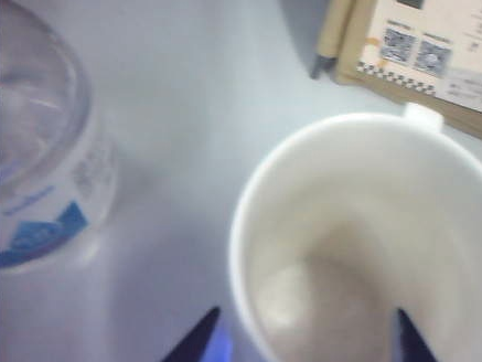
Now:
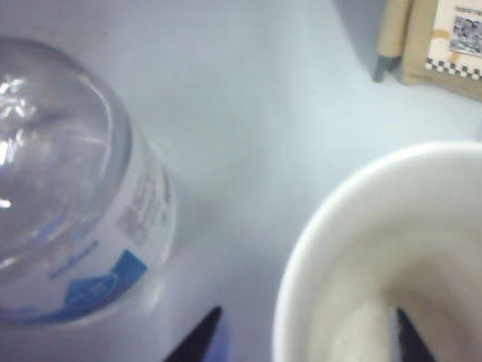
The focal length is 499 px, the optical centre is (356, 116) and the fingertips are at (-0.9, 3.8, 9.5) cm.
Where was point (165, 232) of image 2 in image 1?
[107, 193]
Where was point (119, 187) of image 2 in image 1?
[77, 140]
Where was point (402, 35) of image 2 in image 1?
[339, 39]
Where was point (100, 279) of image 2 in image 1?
[46, 226]
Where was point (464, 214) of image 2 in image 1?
[381, 179]
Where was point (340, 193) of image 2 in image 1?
[279, 151]
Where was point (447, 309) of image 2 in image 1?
[359, 273]
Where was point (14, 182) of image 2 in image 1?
out of view
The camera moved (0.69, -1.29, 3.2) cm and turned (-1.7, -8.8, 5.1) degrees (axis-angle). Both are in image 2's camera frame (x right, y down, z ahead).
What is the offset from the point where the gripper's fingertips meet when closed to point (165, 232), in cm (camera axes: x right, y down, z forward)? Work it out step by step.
Same point in image 1: (107, 193)
Lens distortion: small
With the camera's turn undone = (107, 193) rotated by (1.7, 8.8, -5.1) degrees = (204, 191)
Shift in y = 191 - 232 = -41 px
Pixels from centre = 191 - 116 = 75 px
Depth = (focal length * move down - pixels from centre * move ahead) / shift = (499 * (-1.29) - 75 * 3.2) / (-41) = (-643.71 - 240) / (-41) = -883.71 / (-41) = 21.6 cm
Right of the camera = (x - centre x) * depth / focal length = (165 - 356) * 21.6 / 499 = -8.3 cm
Down from the camera = (y - centre y) * depth / focal length = (232 - 116) * 21.6 / 499 = 5.0 cm
Offset = (right, down, depth) - fingertips = (-8.3, 5.0, 21.6) - (-0.9, 3.8, 9.5) = (-7.4, 1.2, 12.1) cm
Would closing now pinch that exact spot? no
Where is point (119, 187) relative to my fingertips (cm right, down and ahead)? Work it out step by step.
Same point in image 1: (77, 140)
Lens distortion: small
With the camera's turn undone = (77, 140) rotated by (1.7, 8.8, -5.1) degrees = (173, 144)
Shift in x = 173 - 119 = 54 px
Pixels from centre = 173 - 356 = -183 px
Depth = (focal length * move right - pixels from centre * move ahead) / shift = (499 * 0.69 - (-183) * 3.2) / 54 = (344.31 - (-585.6)) / 54 = 929.91 / 54 = 17.2 cm
Right of the camera = (x - centre x) * depth / focal length = (119 - 356) * 17.2 / 499 = -8.2 cm
Down from the camera = (y - centre y) * depth / focal length = (187 - 116) * 17.2 / 499 = 2.4 cm
Offset = (right, down, depth) - fingertips = (-8.2, 2.4, 17.2) - (-0.9, 3.8, 9.5) = (-7.3, -1.4, 7.7) cm
Would closing now pinch that exact spot? no
